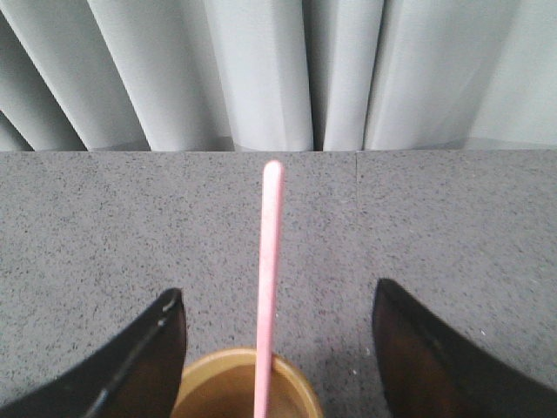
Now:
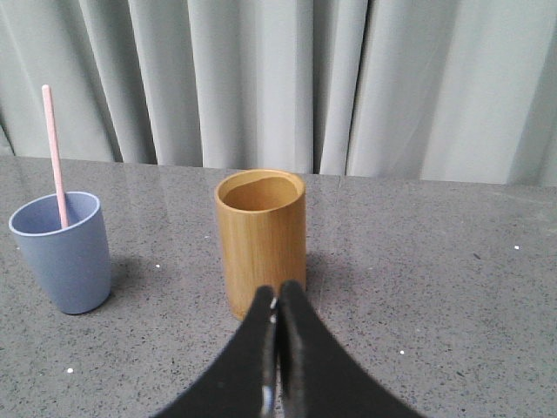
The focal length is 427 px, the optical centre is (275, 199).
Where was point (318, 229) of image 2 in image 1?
[338, 288]
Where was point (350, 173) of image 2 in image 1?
[371, 146]
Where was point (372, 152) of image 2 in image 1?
[407, 119]
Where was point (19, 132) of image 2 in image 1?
out of view
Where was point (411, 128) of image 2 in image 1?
[469, 72]
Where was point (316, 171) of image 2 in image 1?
[318, 147]
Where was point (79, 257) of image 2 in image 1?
out of view
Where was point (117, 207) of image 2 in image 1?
[32, 265]
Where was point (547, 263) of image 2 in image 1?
out of view
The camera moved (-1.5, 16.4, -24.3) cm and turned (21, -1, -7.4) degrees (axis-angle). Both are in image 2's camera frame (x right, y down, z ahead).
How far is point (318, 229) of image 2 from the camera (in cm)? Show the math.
Match in image 1: (338, 288)
Lens distortion: small
With the camera's turn undone = (338, 288) rotated by (-21, 1, 7.4) degrees = (332, 484)
Shift in y = 484 − 229 = 255 px
Pixels from centre = 484 − 199 = 285 px
Depth = (focal length × move down − pixels from centre × move ahead) ÷ shift = (427 × 16.4 − 285 × (-24.3)) ÷ 255 = (7002.8 − (-6925.5)) ÷ 255 = 13928.3 ÷ 255 = 54.6 cm
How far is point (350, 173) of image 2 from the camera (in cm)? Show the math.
Match in image 1: (371, 146)
Lens distortion: small
With the camera's turn undone = (371, 146) rotated by (-21, 1, 7.4) degrees = (378, 319)
Shift in y = 319 − 173 = 146 px
Pixels from centre = 319 − 199 = 120 px
Depth = (focal length × move down − pixels from centre × move ahead) ÷ shift = (427 × 16.4 − 120 × (-24.3)) ÷ 146 = (7002.8 − (-2916)) ÷ 146 = 9918.8 ÷ 146 = 67.9 cm
